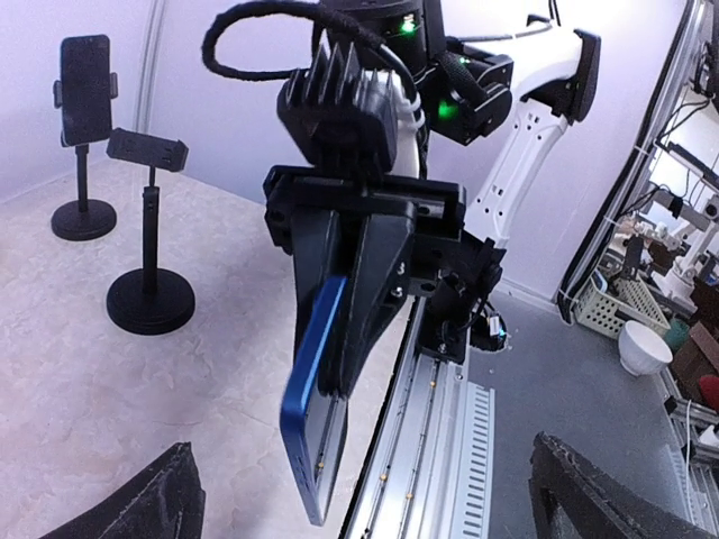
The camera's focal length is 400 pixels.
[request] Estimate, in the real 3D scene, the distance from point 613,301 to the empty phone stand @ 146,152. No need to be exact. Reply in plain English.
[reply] About 765mm, straight-line.
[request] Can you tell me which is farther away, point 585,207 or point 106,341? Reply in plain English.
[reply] Looks like point 585,207.
